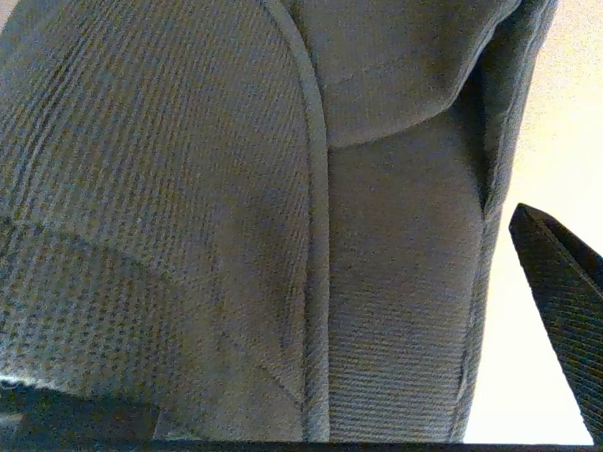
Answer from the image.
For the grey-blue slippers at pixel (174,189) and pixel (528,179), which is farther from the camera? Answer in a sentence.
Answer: Depth comparison of the grey-blue slippers at pixel (174,189) and pixel (528,179): the farther is pixel (528,179).
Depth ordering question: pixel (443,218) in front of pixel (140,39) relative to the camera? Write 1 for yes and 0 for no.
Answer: 0
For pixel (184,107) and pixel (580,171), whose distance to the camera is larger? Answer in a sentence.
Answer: Between pixel (184,107) and pixel (580,171), the more distant from the lens is pixel (580,171).
